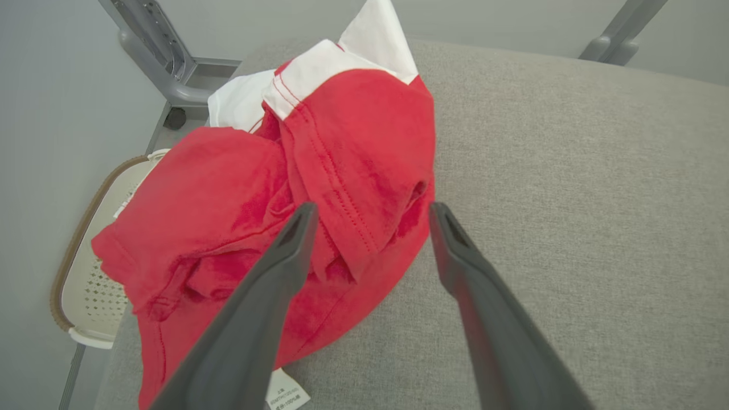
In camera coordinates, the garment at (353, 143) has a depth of 145 millimetres.
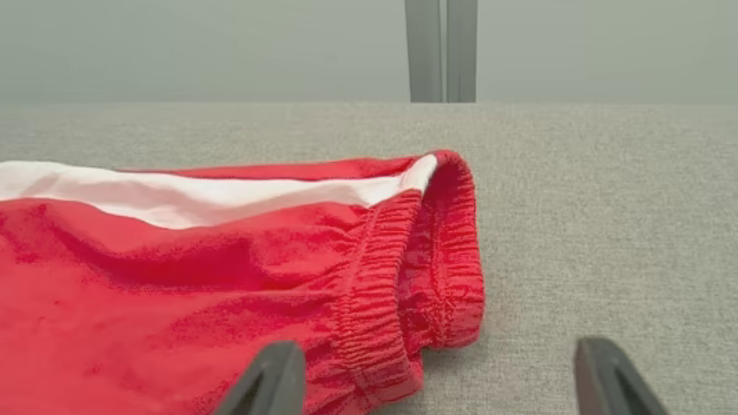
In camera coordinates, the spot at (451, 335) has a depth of 232 millimetres.
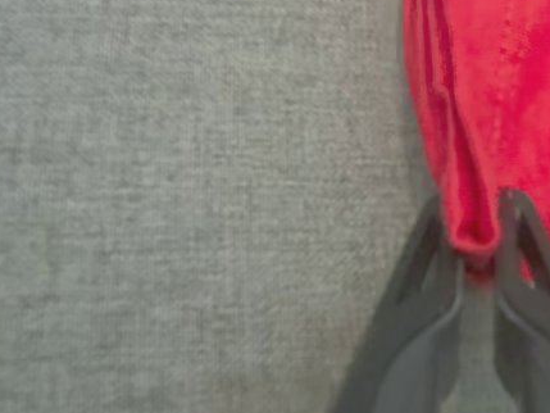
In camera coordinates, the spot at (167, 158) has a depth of 106 millimetres.
